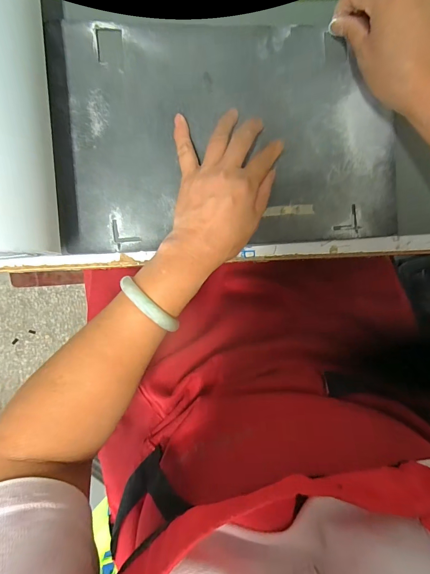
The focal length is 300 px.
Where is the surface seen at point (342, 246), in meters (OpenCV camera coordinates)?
(0.143, -0.045, 0.334)

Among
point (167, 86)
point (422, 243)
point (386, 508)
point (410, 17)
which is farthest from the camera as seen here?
point (422, 243)

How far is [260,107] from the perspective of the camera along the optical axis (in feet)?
1.04

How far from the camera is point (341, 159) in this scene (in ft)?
1.05

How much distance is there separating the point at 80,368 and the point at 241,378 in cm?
16.8

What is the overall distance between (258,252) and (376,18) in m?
0.22

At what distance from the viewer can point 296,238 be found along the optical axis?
325 mm

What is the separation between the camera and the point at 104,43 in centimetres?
29.5

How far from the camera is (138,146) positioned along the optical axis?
0.30m

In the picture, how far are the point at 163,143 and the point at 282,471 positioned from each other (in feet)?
1.06

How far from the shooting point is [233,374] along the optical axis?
0.34 m

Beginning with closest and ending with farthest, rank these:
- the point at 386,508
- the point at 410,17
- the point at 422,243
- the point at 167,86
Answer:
the point at 386,508
the point at 410,17
the point at 167,86
the point at 422,243

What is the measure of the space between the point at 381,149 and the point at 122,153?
276 millimetres

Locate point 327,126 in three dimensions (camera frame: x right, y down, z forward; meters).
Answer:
(0.120, -0.172, 0.318)

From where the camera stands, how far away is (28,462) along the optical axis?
215 mm

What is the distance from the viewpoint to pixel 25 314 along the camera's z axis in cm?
102.1

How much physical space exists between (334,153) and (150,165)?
19.5cm

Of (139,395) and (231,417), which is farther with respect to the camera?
(139,395)

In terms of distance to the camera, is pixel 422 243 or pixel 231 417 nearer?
pixel 231 417

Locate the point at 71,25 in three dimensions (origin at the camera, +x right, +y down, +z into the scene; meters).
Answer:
(-0.140, -0.255, 0.291)

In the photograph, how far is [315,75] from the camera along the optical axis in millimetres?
317

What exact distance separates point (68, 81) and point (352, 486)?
16.44 inches
